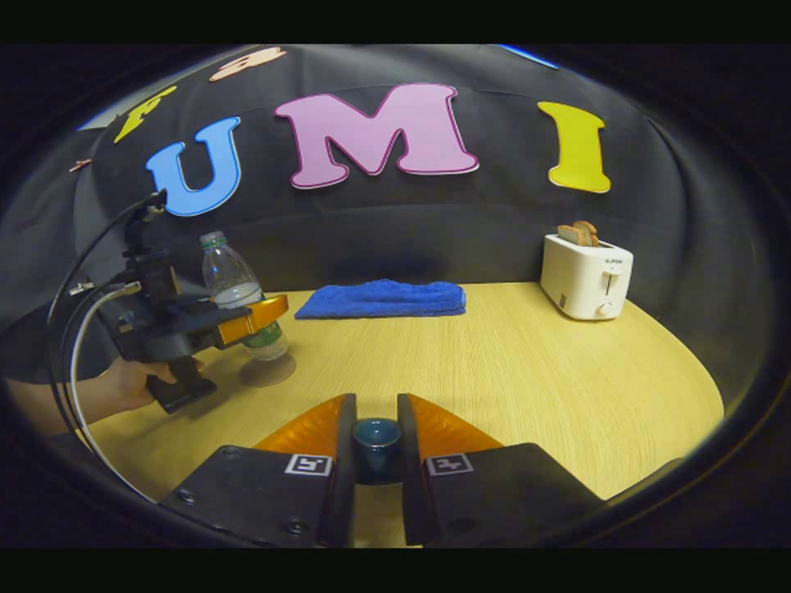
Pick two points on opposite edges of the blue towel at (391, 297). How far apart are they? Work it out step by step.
Actual size: about 37.1 cm
Edge pixels: (308, 300), (465, 296)
Size in the image = sqrt((465 - 308)^2 + (300 - 296)^2) = 157 px
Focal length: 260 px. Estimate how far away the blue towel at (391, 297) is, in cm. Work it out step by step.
Depth = focal length * actual size / size in the image = 260 * 37.1 / 157 = 61.4 cm
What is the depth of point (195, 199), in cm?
52.4
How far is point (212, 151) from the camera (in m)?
0.461
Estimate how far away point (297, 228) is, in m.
0.585
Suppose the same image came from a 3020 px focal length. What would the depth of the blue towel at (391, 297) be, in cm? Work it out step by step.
Depth = focal length * actual size / size in the image = 3020 * 37.1 / 157 = 713.6 cm
